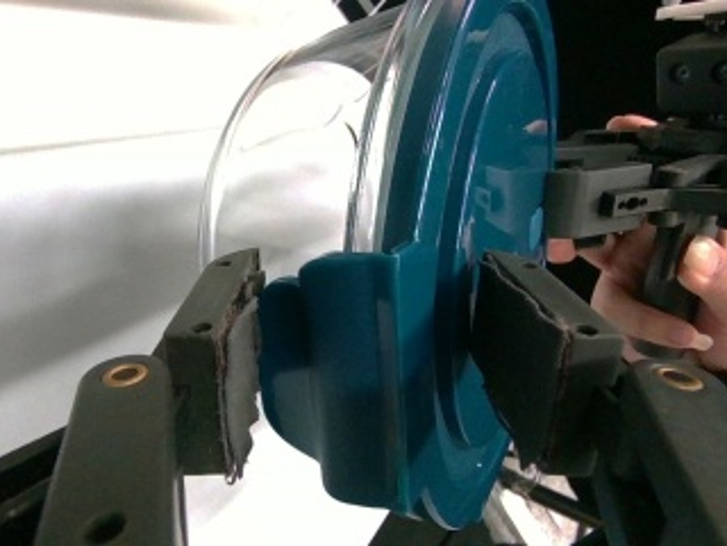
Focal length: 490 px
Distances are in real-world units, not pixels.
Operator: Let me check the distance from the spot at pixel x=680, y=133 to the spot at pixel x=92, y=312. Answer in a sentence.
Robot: The spot at pixel x=680, y=133 and the spot at pixel x=92, y=312 are 10.4 inches apart.
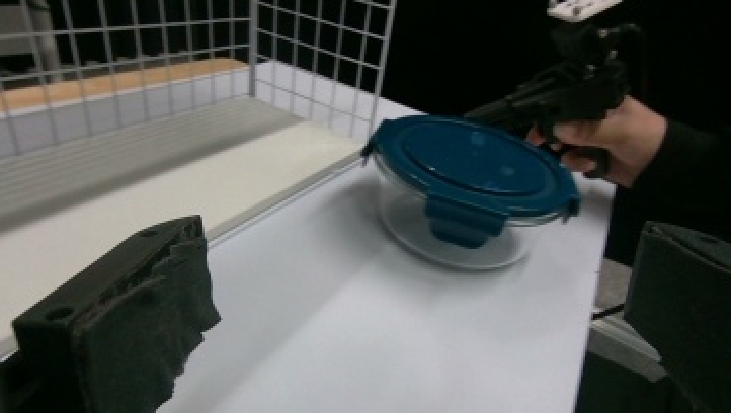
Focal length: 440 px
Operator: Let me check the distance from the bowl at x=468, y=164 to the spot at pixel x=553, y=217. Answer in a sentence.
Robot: The bowl at x=468, y=164 and the spot at pixel x=553, y=217 are 2.6 inches apart.
